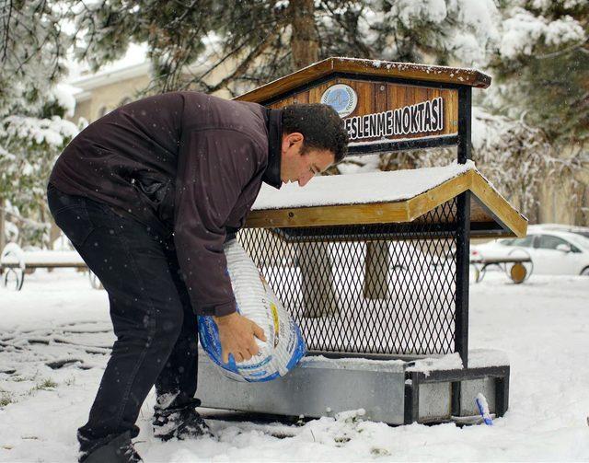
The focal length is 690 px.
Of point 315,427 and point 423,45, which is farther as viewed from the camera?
point 423,45

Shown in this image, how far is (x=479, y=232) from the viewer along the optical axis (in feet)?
12.7

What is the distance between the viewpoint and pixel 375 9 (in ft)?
24.2

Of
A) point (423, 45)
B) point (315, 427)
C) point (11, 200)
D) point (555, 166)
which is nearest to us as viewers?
point (315, 427)

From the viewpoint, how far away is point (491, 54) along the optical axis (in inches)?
397

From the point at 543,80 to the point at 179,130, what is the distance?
987 cm

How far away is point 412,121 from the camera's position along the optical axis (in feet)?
11.5

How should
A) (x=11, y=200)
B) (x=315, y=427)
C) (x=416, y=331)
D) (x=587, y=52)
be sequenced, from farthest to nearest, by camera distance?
(x=11, y=200), (x=587, y=52), (x=416, y=331), (x=315, y=427)

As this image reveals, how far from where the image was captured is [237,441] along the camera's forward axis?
298 centimetres

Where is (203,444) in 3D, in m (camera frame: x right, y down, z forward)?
(-0.39, 0.91, 2.96)

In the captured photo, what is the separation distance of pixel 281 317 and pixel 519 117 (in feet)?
36.1

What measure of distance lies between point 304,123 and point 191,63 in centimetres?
631

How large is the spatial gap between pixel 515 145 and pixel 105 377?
9.99 m

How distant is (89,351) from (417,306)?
8.97 ft

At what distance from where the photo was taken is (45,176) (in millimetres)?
15570

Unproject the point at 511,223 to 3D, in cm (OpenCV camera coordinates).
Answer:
(108, -4, 343)

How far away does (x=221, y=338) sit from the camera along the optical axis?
2578 mm

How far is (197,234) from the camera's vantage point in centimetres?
242

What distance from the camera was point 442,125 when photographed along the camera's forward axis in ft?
11.3

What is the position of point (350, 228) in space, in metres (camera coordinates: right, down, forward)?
(0.30, -0.02, 3.77)

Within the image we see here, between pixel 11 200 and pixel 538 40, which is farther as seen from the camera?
pixel 11 200

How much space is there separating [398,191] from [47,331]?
508cm

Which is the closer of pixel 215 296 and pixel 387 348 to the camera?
pixel 215 296
